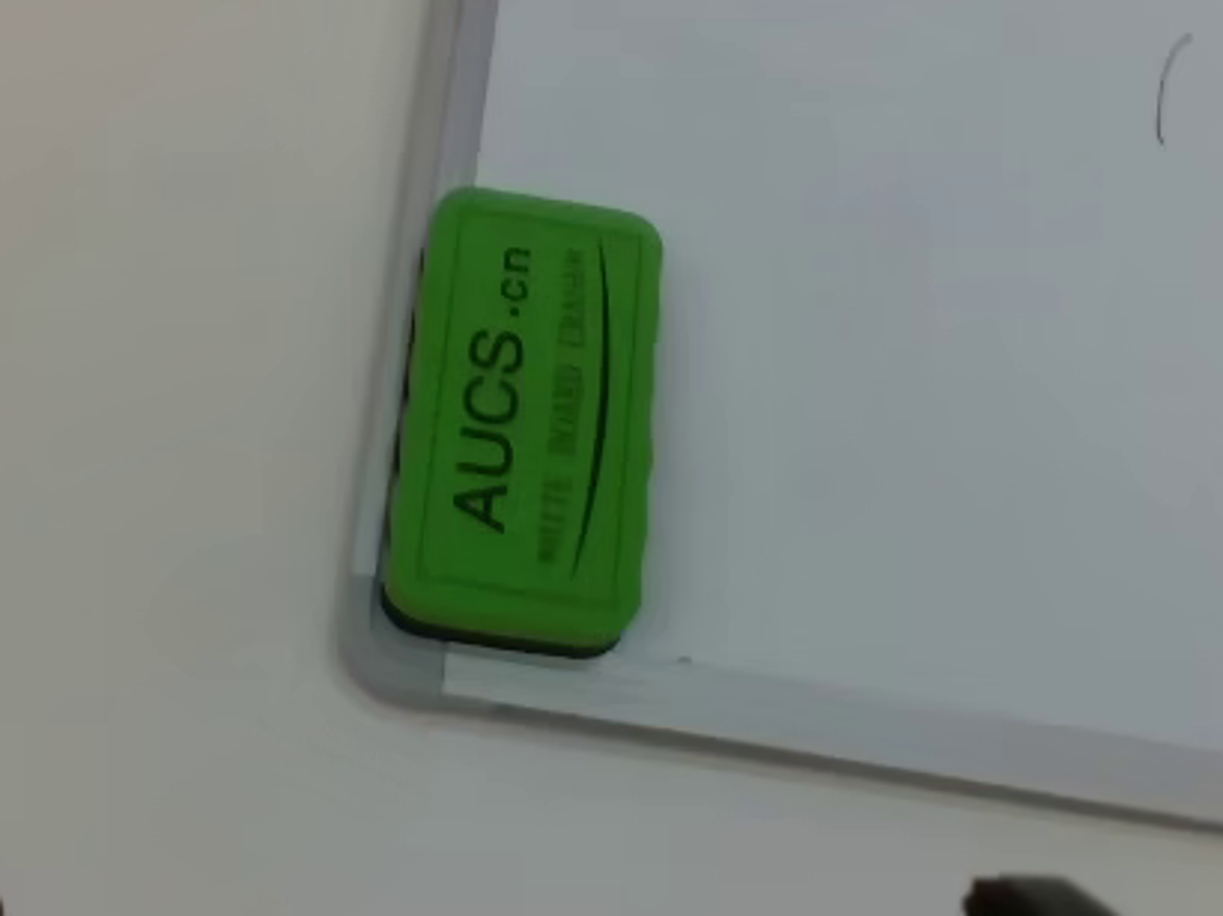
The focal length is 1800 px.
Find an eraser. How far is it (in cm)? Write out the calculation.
Pixel: (523, 422)
Edge pixels: (404, 408), (650, 438)
Span in pixels = √((650 − 404)² + (438 − 408)²) = 248 px
True span ≈ 5.5 cm
Distance = focal length × true span ÷ span in pixels = 1800 × 5.5 ÷ 248 = 39.9 cm
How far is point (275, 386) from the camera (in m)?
0.423
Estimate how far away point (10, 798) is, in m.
0.379
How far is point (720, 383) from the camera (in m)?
0.441
